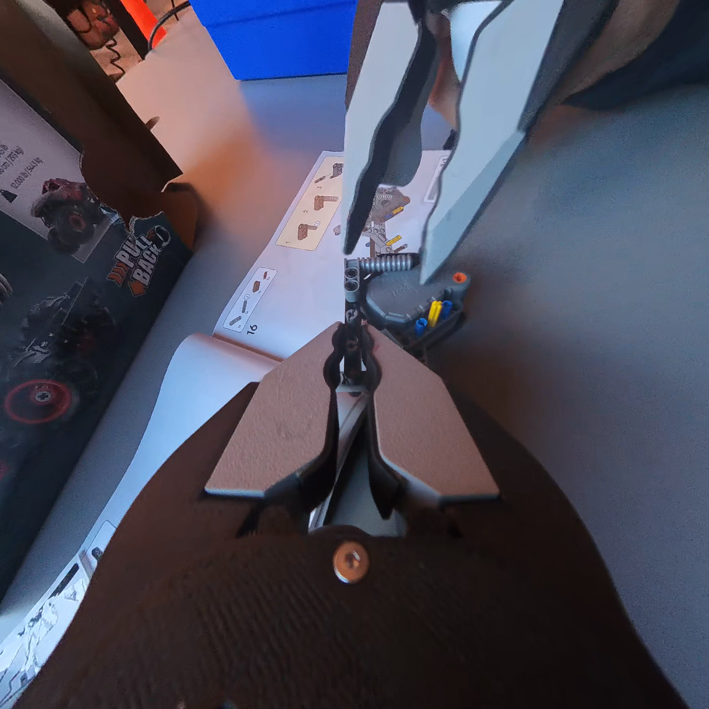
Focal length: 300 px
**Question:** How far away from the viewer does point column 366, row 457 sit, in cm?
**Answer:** Close to 15.5 cm.

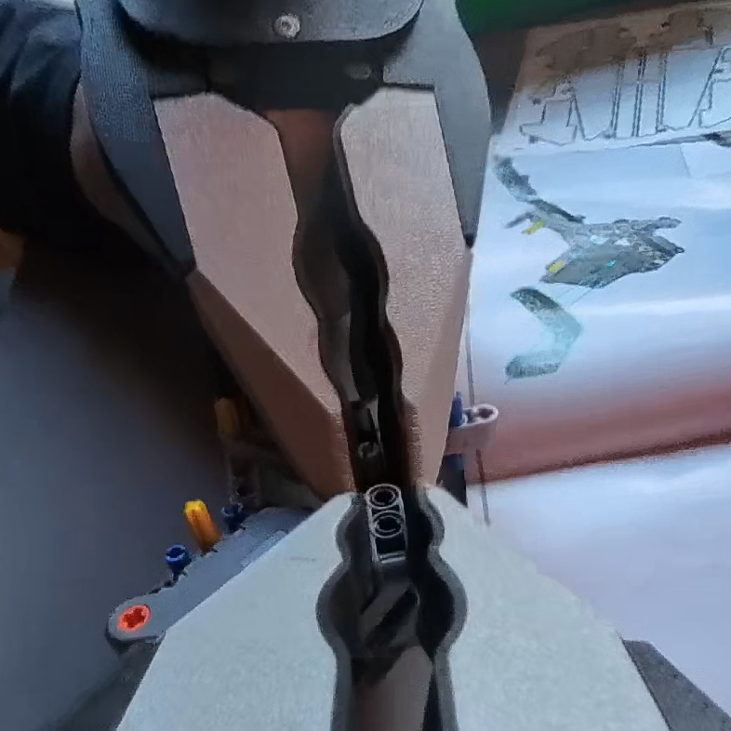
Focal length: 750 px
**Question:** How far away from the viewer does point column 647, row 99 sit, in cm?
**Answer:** Close to 34.6 cm.

